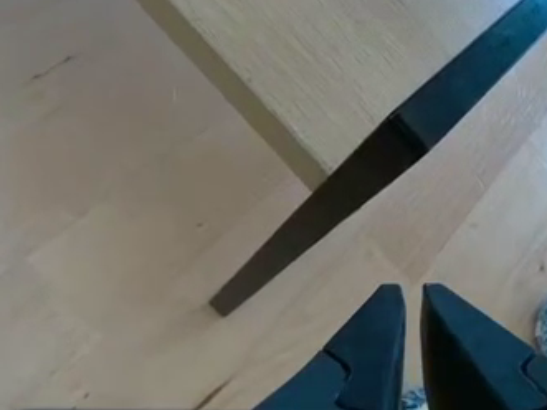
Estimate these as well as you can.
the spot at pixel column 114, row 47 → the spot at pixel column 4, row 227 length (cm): 11
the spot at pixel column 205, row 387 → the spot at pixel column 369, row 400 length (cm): 20
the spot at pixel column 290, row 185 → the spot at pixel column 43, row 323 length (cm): 13
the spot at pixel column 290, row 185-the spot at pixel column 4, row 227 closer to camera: spot at pixel column 4, row 227
